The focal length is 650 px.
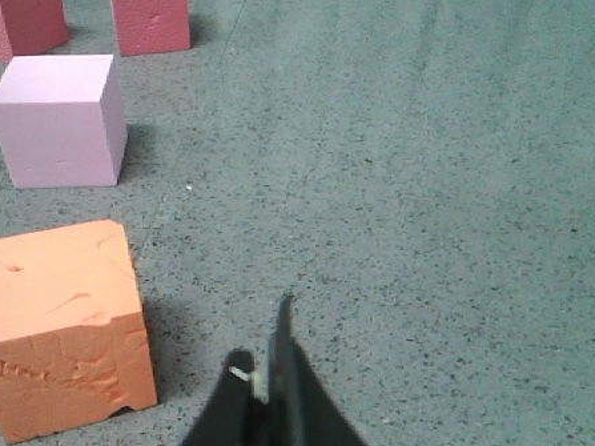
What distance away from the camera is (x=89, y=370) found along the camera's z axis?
0.824 ft

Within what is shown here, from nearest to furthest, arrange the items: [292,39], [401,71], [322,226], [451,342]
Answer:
[451,342] < [322,226] < [401,71] < [292,39]

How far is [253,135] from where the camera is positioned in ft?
1.48

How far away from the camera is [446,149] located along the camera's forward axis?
44.4 centimetres

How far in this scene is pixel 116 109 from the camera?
406 millimetres

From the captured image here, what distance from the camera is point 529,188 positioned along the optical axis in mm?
412

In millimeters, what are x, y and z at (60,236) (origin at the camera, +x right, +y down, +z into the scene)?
(-100, 6, 272)

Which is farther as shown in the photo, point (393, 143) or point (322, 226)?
point (393, 143)

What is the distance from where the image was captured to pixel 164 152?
0.43 m

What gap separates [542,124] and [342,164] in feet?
0.50

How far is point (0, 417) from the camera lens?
249mm

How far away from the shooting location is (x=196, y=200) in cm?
39.2

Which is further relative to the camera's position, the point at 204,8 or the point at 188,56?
the point at 204,8

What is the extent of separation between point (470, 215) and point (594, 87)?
0.20 metres

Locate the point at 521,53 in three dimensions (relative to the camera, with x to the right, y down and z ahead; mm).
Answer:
(185, -141, 561)

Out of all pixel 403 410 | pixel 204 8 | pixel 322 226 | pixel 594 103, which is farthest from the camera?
pixel 204 8

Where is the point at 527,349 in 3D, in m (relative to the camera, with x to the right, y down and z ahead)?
(0.106, 0.058, 0.312)

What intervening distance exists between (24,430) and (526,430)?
20.4 centimetres

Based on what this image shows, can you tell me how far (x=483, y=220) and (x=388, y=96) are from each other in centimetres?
15.2

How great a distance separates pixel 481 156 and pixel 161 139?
8.38 inches

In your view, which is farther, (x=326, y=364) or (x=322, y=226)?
(x=322, y=226)

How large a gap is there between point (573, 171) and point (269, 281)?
21.7 cm

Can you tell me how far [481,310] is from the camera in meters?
0.33
